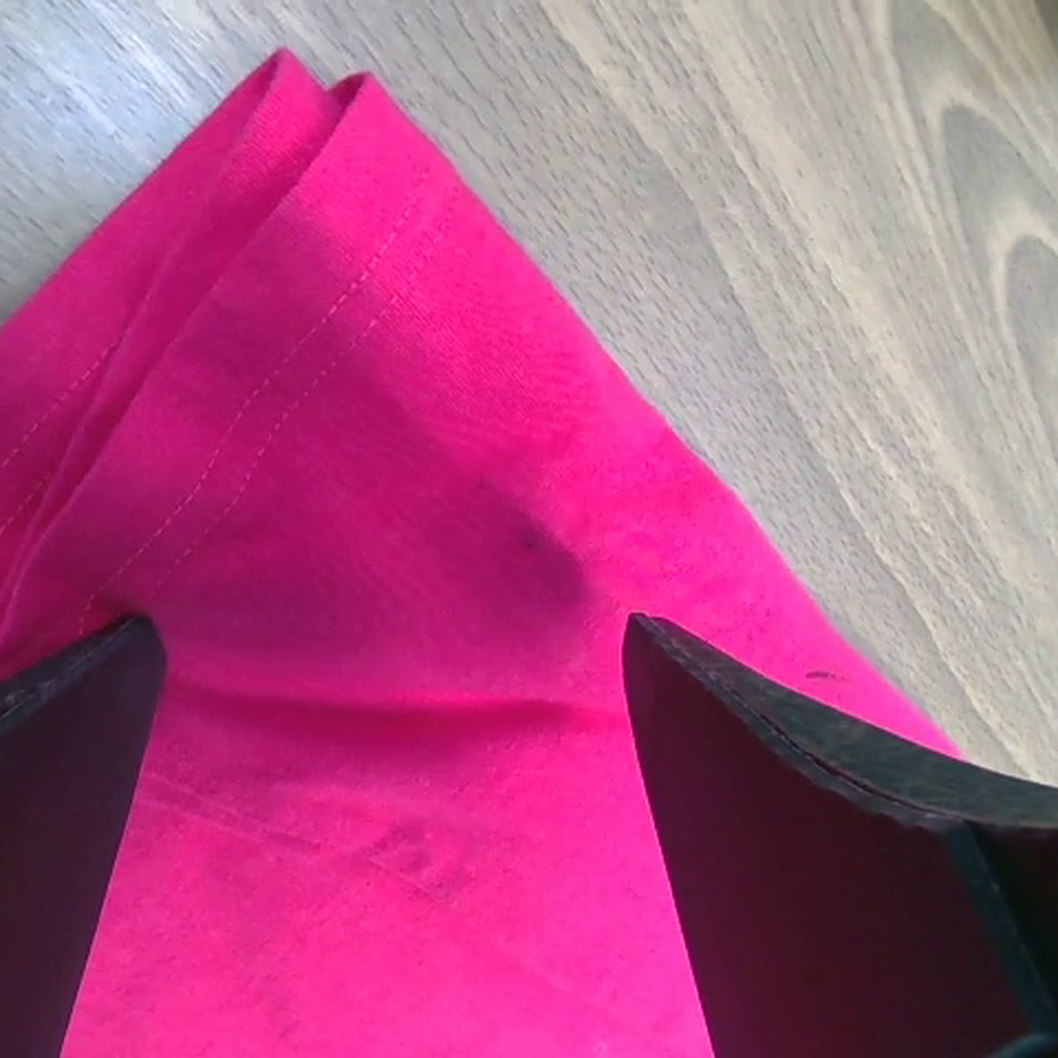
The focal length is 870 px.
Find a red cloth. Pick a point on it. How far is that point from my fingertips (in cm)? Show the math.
Where the fingertips would meet: pixel (388, 635), depth ≈ 14.9 cm
Red cloth: pixel (296, 419), depth ≈ 14.6 cm
Ahead = object depth − fingertip depth = 14.6 − 14.9 = -0.3 cm
Right of the fingertips ≈ -1.5 cm
Down from the fingertips ≈ -3.7 cm
Distance = √(ahead² + right² + down²) = √((-0.3)² + (-1.5)² + (-3.7)²) = 4.0 cm
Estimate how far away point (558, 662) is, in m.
0.177
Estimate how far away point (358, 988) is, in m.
0.189
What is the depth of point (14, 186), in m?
0.127
